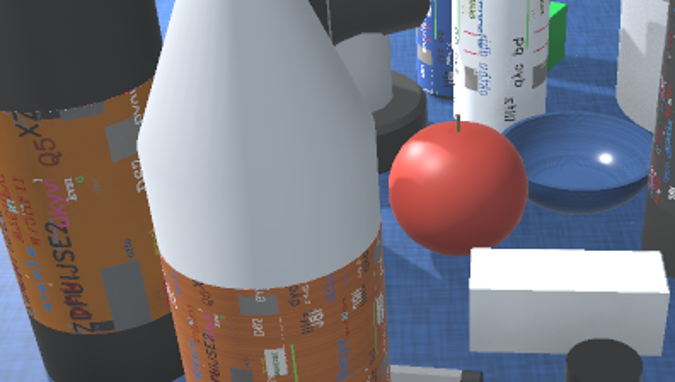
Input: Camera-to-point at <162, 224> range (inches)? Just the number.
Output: 12.9
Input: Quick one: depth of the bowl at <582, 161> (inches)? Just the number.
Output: 26.0
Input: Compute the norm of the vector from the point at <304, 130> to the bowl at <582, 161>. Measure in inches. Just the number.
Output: 15.6
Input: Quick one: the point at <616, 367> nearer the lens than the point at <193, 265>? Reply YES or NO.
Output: NO
